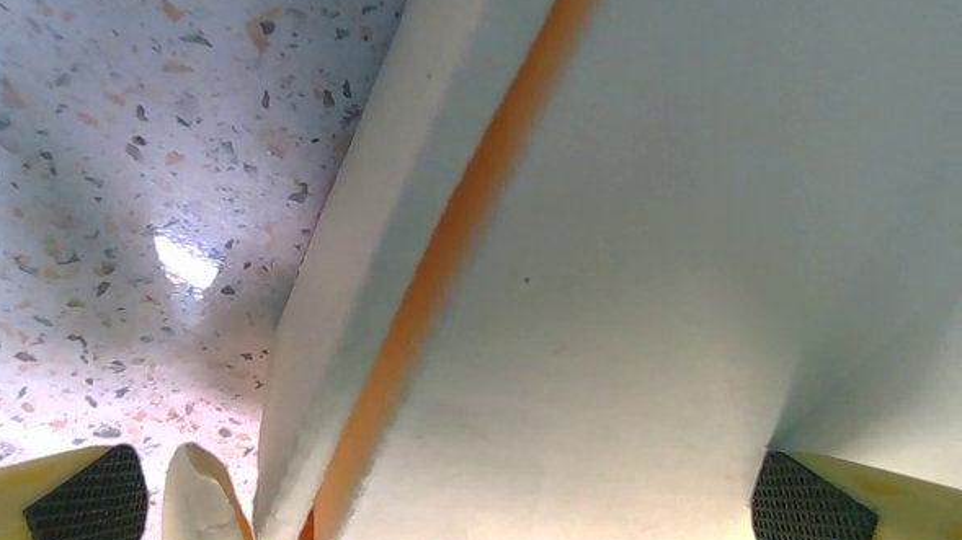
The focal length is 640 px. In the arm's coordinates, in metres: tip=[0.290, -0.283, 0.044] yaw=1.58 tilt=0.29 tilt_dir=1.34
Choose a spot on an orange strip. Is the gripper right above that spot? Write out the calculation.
Orange strip: pixel (459, 229)
Spot straight below the gripper: (448, 482)
Error right in the picture ≈ 0.000 m
Error up in the picture ≈ 0.043 m
Picture right, in the arm's axes = (cos(yaw), sin(yaw)) = (cos(1.58), sin(1.58)) = (-0.009, 1.000)
Picture up, in the arm's axes = (-sin(yaw), cos(yaw)) = (-1.000, -0.009)
Move = error right · picture right + error up · picture up = 0.000 · (-0.009, 1.000) + 0.043 · (-1.000, -0.009) = (-0.043, 0.000) m
Target = tip + move = (0.290, -0.283) + (-0.043, 0.000) = (0.247, -0.283) m
Length of the move = √((-0.043)² + 0.000²) = 0.043 m
Lined up (within 0.02 m)? 0.043 ≥ 0.02, so no
